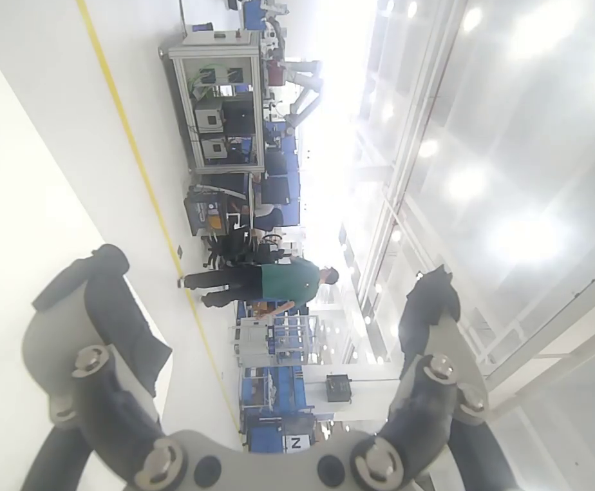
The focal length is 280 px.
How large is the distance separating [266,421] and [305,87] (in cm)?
606.8

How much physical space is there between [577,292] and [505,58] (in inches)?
103.65

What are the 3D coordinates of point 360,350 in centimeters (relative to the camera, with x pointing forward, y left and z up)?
(697.9, -149.4, -260.0)

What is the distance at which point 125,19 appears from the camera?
2.09m

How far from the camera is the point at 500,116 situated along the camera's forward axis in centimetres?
365.4

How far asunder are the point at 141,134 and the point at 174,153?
0.70 meters

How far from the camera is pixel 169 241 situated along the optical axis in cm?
267.4

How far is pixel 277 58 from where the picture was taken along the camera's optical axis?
351.3 centimetres

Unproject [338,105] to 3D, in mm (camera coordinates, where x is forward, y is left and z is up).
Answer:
(6017, -761, 2738)

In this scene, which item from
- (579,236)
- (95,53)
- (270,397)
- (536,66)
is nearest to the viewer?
(95,53)

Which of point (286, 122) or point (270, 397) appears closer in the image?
point (286, 122)

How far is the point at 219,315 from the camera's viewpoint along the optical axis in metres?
4.65

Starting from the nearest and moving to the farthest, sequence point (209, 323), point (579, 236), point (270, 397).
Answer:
1. point (579, 236)
2. point (209, 323)
3. point (270, 397)

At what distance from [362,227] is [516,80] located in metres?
3.77

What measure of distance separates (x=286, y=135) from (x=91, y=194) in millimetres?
2668

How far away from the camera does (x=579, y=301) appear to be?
2.62 meters

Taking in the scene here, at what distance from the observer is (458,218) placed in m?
4.35

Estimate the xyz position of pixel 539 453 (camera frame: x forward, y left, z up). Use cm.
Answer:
(329.8, -272.5, -238.1)

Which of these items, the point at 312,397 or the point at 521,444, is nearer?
the point at 521,444

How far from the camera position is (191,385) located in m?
3.07

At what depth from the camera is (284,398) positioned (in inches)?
236.83

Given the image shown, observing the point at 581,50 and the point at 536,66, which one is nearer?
the point at 581,50

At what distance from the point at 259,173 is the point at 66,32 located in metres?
2.25
